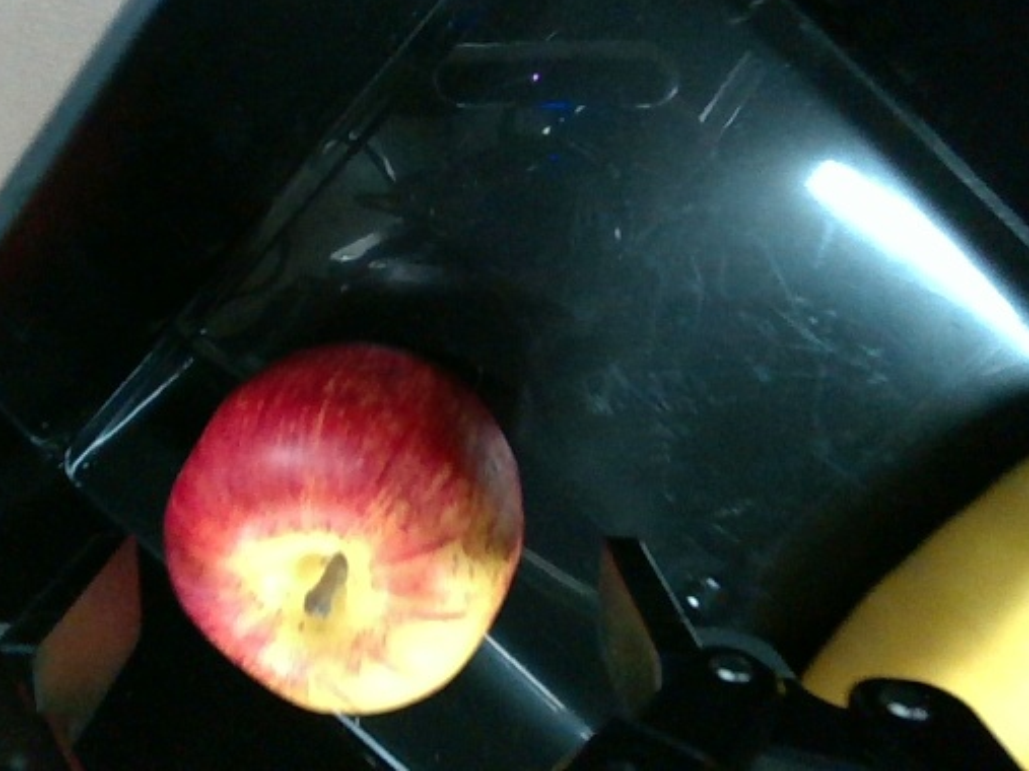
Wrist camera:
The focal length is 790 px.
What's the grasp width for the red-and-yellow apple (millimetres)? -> Just about 66 millimetres.
